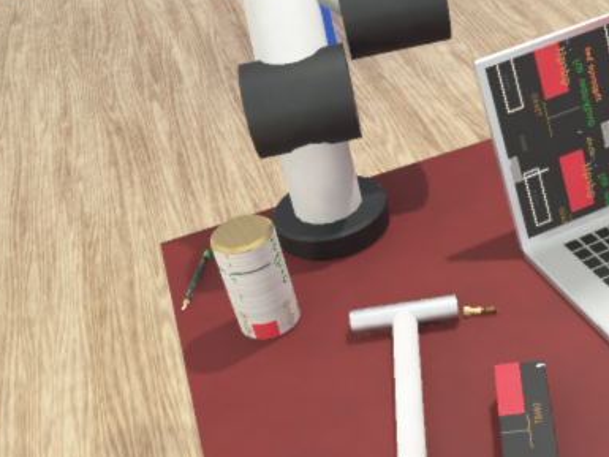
Operator: What's the camera's distance to the can at (255, 275)? Measure in centimeters.
Robot: Approx. 98.1 cm.
Operator: Give the depth of the hammer at (410, 423) relative to the camera. Measure in centimeters.
Robot: Approx. 84.7 cm.
Operator: what is distance of point (342, 302) to the camera
Measure in centimeters.
Robot: Approx. 105.4 cm.
Operator: Checking: how far is point (576, 143) from my camera right now? Measure in centimeters.
Robot: Approx. 102.6 cm.
Operator: What is the depth value of point (589, 266)? Measure in centimeters.
Robot: Approx. 98.6 cm.
Operator: In this photo, does point (348, 27) lie less than 200 cm from the point the shot was taken from? Return a boolean.
Robot: True
